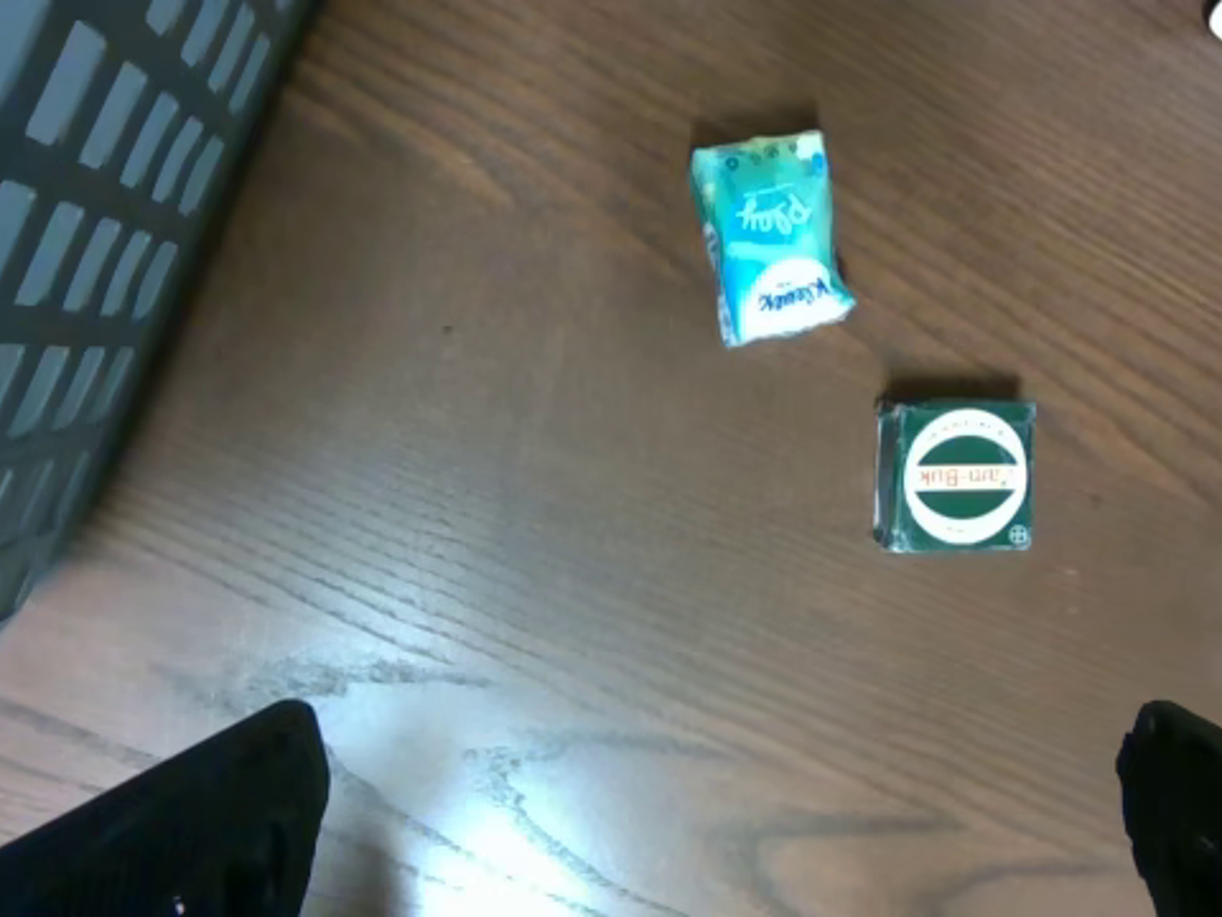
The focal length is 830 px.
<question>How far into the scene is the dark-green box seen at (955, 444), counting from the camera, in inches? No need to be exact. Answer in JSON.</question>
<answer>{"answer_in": 13}</answer>
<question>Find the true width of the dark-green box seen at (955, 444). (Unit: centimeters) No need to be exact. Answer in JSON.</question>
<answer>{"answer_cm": 7}</answer>
